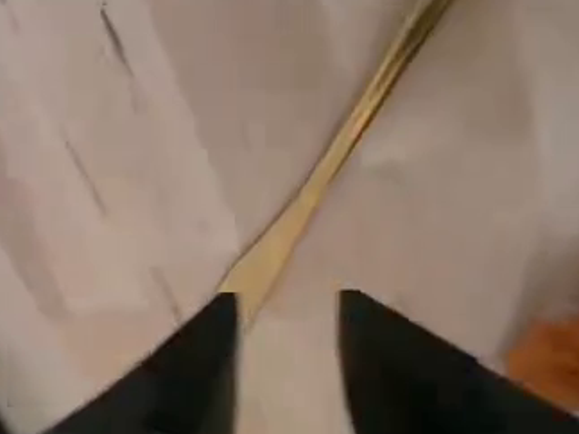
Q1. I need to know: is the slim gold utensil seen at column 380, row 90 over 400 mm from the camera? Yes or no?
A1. No.

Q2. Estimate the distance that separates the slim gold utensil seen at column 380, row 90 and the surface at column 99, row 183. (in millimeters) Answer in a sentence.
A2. The distance separating the slim gold utensil seen at column 380, row 90 and the surface at column 99, row 183 is roughly 91 mm.

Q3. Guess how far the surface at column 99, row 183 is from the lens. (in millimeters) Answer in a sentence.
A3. Relative to the camera, the surface at column 99, row 183 sits at a depth of 180 mm.

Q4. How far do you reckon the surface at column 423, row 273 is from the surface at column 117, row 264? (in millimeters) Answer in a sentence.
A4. Measured point to point, the surface at column 423, row 273 and the surface at column 117, row 264 are 100 mm apart.

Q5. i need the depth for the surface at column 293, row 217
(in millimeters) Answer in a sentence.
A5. The surface at column 293, row 217 sits 175 mm from the camera.

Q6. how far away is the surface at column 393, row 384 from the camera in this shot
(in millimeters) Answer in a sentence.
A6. The estimated depth of the surface at column 393, row 384 from the camera is 79 mm.

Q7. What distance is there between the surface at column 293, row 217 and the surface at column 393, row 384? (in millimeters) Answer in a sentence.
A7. The distance from the surface at column 293, row 217 to the surface at column 393, row 384 is 99 mm.

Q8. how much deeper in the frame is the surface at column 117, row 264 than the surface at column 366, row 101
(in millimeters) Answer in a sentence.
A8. The distance from the camera to the surface at column 117, row 264 exceeds that to the surface at column 366, row 101 by 39 mm.

